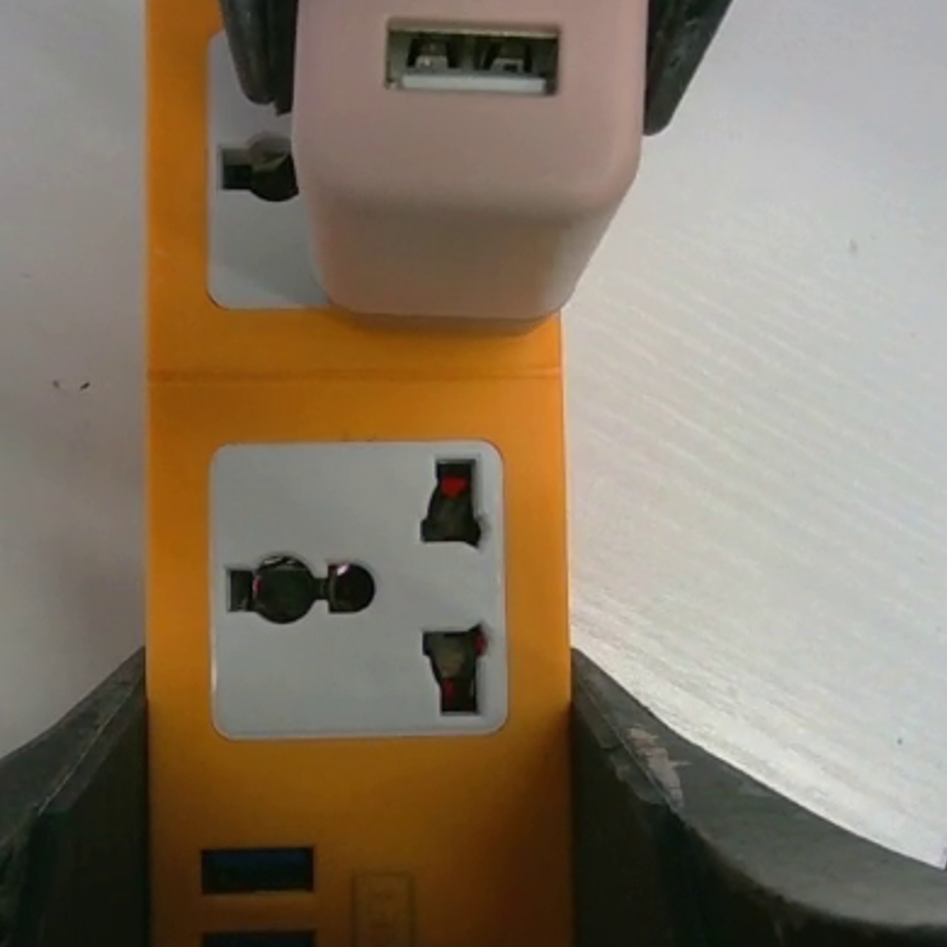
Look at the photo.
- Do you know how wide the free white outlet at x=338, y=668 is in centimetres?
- Approx. 3 cm.
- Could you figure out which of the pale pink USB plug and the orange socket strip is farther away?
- The orange socket strip.
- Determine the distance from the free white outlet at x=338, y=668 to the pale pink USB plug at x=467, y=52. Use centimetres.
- Approx. 6 cm.
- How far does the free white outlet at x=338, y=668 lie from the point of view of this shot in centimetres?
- Approx. 12 cm.
